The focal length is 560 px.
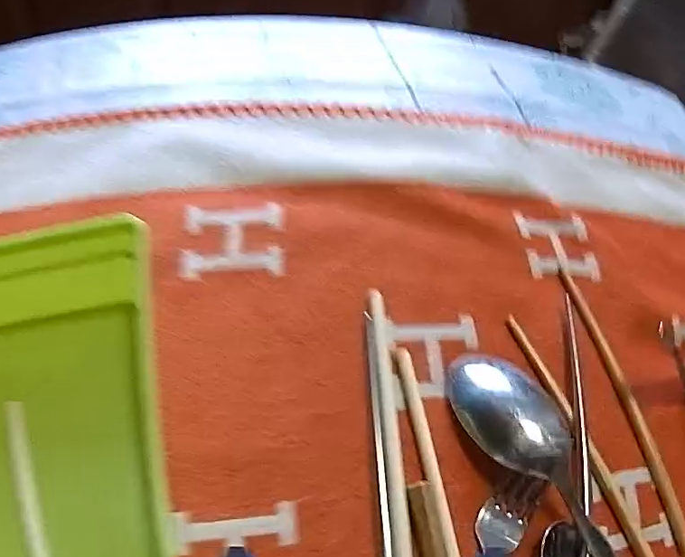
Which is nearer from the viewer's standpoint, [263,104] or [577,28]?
[263,104]

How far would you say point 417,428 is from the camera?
21.8 centimetres

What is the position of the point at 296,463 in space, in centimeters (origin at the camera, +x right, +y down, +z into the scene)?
(-1.8, 7.0, 20.4)

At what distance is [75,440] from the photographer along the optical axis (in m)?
0.194

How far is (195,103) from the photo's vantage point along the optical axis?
0.329 m

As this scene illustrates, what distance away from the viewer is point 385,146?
0.326 meters

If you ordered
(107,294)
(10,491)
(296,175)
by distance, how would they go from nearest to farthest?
(10,491) → (107,294) → (296,175)

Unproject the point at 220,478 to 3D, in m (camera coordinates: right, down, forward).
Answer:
(-0.047, 0.074, 0.196)

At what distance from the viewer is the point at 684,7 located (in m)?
0.746

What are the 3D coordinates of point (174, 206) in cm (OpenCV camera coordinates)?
(-8.4, -3.9, 27.4)

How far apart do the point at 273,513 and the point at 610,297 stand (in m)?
0.216

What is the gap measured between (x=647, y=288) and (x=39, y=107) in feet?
1.314

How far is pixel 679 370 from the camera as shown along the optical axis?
10.53 inches

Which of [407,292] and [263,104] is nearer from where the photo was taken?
[407,292]

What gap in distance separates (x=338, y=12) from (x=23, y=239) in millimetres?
856

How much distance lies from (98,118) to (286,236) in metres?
0.152

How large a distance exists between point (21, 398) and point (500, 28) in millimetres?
1038

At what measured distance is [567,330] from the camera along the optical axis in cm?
26.7

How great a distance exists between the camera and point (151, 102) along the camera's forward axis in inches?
13.05

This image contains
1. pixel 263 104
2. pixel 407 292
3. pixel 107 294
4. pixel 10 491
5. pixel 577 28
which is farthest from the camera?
pixel 577 28

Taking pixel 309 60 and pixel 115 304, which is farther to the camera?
pixel 309 60

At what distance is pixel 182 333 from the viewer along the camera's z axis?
0.231 meters

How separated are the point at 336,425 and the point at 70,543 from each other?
0.115 metres
